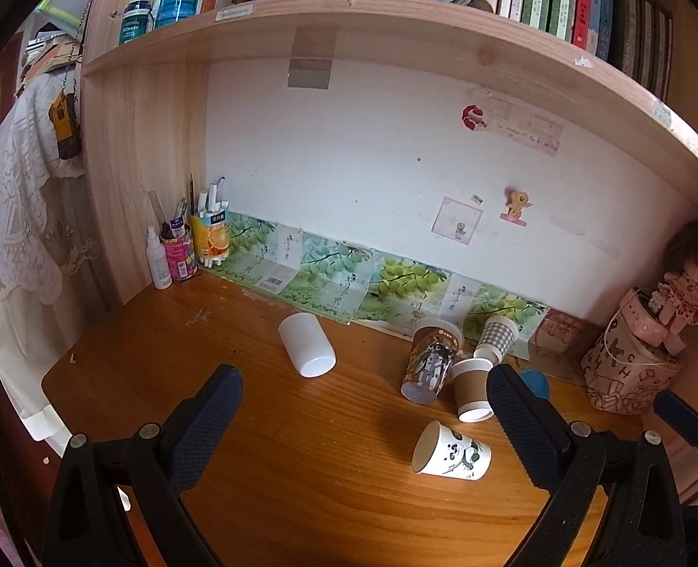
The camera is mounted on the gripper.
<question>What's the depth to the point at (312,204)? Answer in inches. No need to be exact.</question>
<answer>around 22 inches</answer>
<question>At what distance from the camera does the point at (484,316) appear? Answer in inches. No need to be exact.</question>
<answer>around 22 inches</answer>
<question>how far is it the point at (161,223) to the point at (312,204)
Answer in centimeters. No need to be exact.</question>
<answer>around 31 centimeters</answer>
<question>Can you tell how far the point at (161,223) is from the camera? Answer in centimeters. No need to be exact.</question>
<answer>around 50 centimeters</answer>
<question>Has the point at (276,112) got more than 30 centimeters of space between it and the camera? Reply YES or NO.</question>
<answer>YES</answer>
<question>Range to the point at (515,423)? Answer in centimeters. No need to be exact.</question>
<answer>around 8 centimeters</answer>
